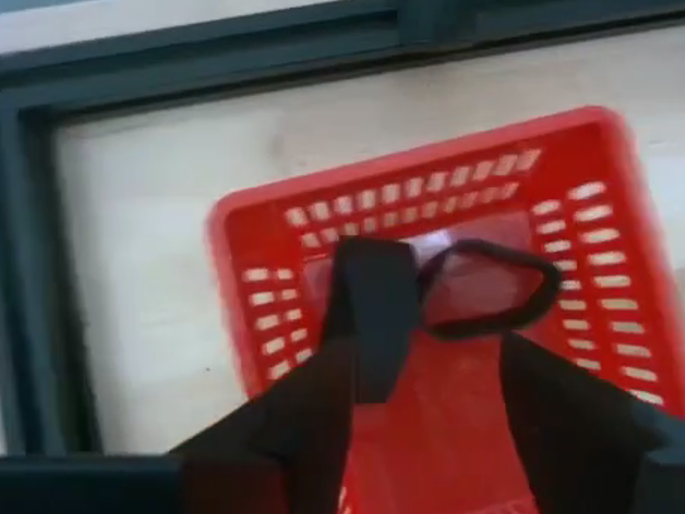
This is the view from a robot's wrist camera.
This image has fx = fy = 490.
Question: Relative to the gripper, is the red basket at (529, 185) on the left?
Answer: no

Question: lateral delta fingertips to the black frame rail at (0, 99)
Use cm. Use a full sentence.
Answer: To be in line with the black frame rail at (0, 99), the fingertips should slide 13.8 cm to the left.

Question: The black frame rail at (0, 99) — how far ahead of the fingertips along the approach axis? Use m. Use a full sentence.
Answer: The gripper's remaining advance to be level with the black frame rail at (0, 99) is 0.071 m.

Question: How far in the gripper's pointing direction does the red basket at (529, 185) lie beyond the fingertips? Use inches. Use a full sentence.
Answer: The fingertips would draw even with the red basket at (529, 185) after a forward move of 2.6 in.

